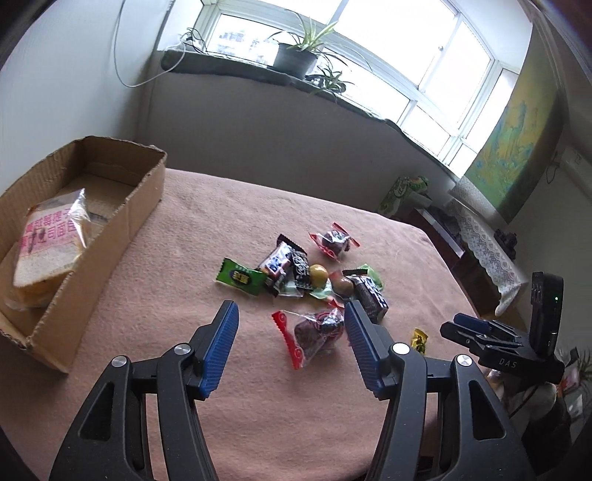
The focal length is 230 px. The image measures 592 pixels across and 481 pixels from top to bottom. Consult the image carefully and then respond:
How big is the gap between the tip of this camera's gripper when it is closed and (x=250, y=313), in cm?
9.0

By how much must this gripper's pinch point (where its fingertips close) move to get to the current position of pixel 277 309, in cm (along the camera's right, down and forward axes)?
(-1.4, 2.9, 9.0)

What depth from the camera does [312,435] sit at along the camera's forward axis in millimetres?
137

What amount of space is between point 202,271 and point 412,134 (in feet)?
6.800

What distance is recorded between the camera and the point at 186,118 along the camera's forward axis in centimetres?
59.3

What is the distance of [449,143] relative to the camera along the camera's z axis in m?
1.700

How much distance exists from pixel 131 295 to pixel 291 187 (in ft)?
2.572

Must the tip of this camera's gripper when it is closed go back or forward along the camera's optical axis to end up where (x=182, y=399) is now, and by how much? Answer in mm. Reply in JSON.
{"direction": "back", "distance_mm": 80}

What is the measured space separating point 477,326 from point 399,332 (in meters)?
0.116

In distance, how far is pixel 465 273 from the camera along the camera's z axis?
1.196 meters

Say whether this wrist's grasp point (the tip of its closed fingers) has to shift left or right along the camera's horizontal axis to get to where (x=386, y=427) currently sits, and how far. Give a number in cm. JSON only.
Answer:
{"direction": "right", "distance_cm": 2.7}

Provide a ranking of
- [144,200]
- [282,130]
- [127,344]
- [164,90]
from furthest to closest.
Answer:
1. [282,130]
2. [164,90]
3. [144,200]
4. [127,344]

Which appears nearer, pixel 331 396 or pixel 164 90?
pixel 331 396

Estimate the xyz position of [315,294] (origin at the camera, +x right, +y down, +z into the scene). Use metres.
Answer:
(0.026, 0.053, 0.247)

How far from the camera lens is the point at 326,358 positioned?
19.8 cm

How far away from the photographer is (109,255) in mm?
151

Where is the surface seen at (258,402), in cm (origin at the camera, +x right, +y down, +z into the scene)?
(-2.6, 12.2, 14.6)

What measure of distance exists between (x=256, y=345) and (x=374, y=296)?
15.6 centimetres

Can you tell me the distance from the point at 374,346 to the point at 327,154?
0.835 metres

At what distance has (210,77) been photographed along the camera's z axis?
0.519 metres

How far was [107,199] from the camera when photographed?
0.703ft

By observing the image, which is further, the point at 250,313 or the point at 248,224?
the point at 248,224

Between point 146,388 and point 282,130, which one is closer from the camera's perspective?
point 146,388

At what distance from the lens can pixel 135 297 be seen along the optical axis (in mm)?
164

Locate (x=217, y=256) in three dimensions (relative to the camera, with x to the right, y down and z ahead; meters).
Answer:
(-0.081, 0.011, 0.239)

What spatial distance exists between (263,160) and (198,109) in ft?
0.976

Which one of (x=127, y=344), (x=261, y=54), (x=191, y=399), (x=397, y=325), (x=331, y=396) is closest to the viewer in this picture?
(x=191, y=399)
